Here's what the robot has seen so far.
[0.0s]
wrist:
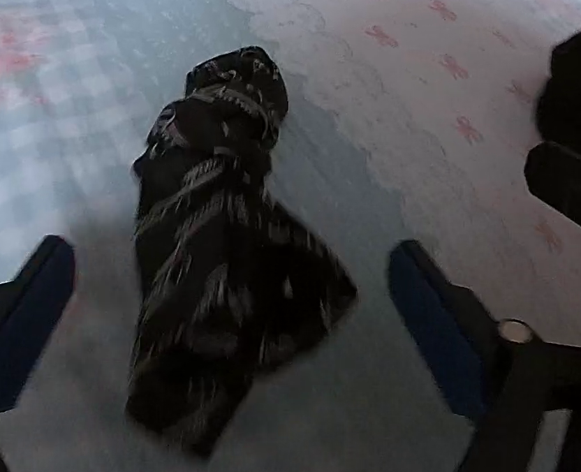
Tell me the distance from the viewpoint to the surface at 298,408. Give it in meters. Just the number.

0.105

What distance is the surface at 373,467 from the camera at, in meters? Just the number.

0.101

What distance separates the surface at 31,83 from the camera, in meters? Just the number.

0.122

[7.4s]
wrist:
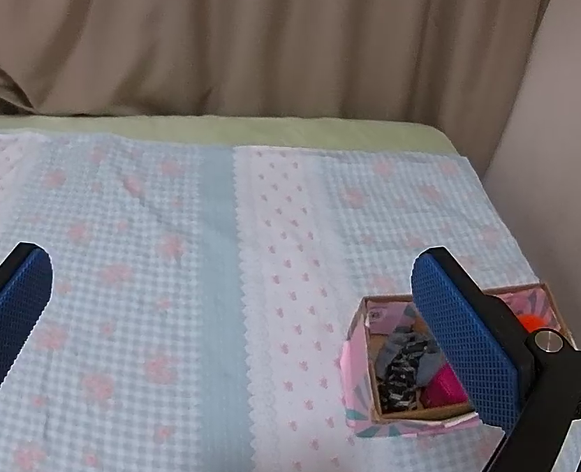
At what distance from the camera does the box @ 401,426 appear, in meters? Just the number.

0.467

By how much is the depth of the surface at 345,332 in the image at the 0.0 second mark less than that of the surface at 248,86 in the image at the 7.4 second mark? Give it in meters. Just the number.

0.791

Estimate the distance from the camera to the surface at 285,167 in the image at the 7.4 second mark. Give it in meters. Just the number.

0.822

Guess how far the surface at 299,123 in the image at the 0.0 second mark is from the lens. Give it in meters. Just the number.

0.137

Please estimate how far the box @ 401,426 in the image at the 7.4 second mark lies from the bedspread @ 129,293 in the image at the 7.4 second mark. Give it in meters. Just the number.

0.410

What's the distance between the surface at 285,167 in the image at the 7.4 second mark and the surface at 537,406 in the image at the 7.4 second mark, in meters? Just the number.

0.777

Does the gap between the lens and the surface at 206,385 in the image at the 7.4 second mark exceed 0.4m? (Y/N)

Y

